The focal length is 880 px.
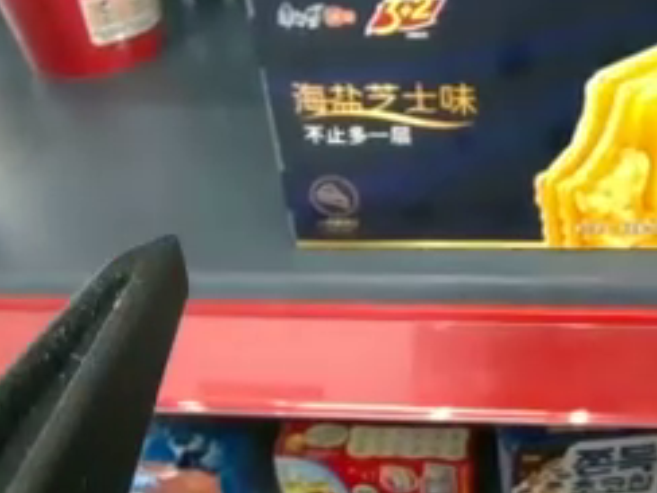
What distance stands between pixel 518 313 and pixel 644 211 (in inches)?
2.23

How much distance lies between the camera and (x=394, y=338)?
0.303 m

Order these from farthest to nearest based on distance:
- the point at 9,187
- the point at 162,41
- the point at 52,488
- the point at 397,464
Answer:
1. the point at 397,464
2. the point at 162,41
3. the point at 9,187
4. the point at 52,488

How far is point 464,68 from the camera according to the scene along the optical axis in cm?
27.8

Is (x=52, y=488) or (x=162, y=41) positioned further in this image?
(x=162, y=41)

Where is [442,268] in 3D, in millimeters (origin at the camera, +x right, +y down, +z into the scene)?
(41, 8, 306)

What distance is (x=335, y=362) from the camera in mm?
312

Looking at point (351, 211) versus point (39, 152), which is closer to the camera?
point (351, 211)

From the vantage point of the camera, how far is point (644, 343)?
0.279m

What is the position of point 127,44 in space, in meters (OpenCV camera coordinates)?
(-0.096, -0.098, 0.464)

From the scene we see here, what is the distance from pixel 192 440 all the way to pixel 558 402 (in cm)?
42.4

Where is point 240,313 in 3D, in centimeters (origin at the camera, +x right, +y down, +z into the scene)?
(-2.9, 2.4, 31.8)

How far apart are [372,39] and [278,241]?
0.289 feet

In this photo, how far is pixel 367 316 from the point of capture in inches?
11.98

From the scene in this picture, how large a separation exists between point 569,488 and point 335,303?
340mm

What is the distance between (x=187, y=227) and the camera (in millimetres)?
348

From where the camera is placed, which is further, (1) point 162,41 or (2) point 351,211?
(1) point 162,41

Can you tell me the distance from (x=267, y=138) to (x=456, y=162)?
0.393 feet

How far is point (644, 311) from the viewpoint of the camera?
0.914 ft

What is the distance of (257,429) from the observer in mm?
700

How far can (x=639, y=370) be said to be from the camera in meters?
0.282

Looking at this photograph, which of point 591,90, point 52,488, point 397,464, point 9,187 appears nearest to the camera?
point 52,488

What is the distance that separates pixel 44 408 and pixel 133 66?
0.391 m
